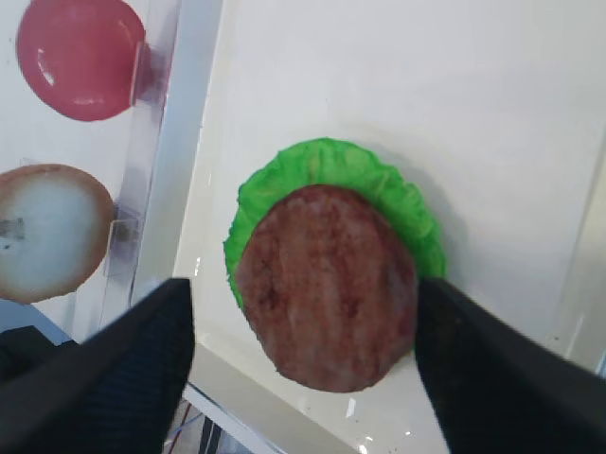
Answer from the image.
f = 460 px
[request] How far forward of the tool tip is the grey-brown patty seen at 327,276, along the tool axis, in cm? Round it. Return JSON.
[reply] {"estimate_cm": 7}
[request] Tell the distance of the fingers tips to the bright green ruffled lettuce leaf seen at 320,161. Give it in cm. Round it. Return JSON.
[reply] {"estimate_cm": 12}
[request] The grey-brown patty seen at 327,276 sits on which side of the fingers, left or right? Return JSON.
[reply] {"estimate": "right"}
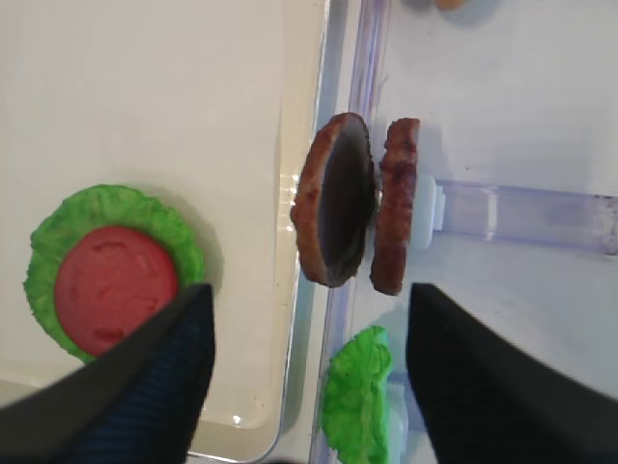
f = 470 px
[request] How far forward of the tool tip is the bright green ruffled lettuce leaf seen at 354,408, along the tool axis, in cm? Round it. Return JSON.
[reply] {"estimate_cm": 13}
[request] The bright green ruffled lettuce leaf seen at 354,408 sits on which side of the fingers, left or right? Return JSON.
[reply] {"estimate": "right"}
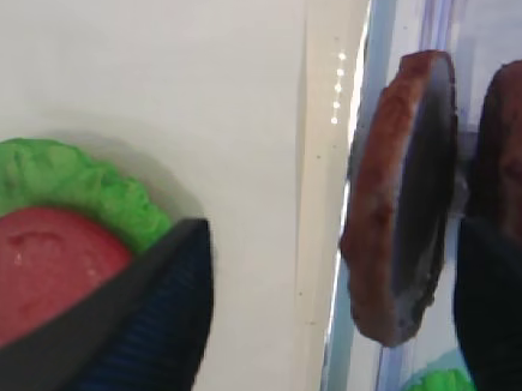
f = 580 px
[request] How far forward of the tool tip is the bright green ruffled lettuce leaf seen at 17,173, along the tool axis, in cm? Round it. Return JSON.
[reply] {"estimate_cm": 12}
[request] The bright green ruffled lettuce leaf seen at 17,173 sits on which side of the fingers, left or right? Return JSON.
[reply] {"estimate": "left"}
